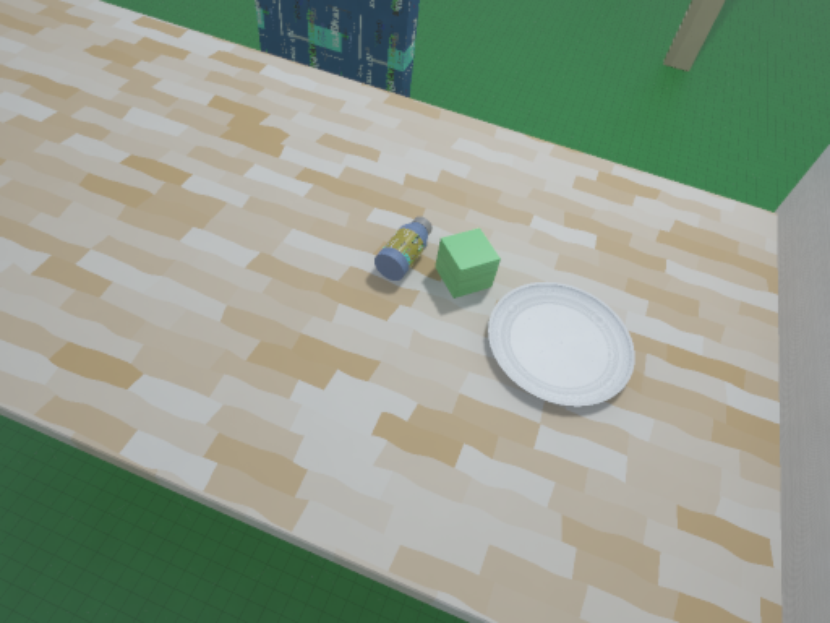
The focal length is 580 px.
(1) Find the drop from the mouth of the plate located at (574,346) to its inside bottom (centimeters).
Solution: 1 cm
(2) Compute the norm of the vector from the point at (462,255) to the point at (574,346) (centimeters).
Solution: 18 cm
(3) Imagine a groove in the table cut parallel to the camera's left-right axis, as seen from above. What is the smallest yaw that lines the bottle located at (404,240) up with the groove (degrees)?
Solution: 61°
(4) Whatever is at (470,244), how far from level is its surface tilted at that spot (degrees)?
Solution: 0°
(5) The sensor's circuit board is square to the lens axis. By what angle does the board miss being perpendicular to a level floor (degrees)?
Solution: 53°
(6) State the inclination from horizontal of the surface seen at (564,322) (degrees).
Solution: 0°
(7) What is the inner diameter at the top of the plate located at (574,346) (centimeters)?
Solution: 18 cm
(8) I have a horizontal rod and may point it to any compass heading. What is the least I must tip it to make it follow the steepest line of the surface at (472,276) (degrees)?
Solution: 89°
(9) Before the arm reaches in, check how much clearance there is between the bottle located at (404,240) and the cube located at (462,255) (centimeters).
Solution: 2 cm
